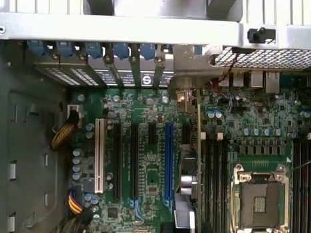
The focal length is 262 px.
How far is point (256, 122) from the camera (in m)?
0.329
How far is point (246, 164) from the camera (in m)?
0.327
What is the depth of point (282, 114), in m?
0.332
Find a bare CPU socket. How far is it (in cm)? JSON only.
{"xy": [260, 200], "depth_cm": 32.7}
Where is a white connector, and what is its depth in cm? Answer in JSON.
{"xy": [99, 155], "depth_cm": 30.3}
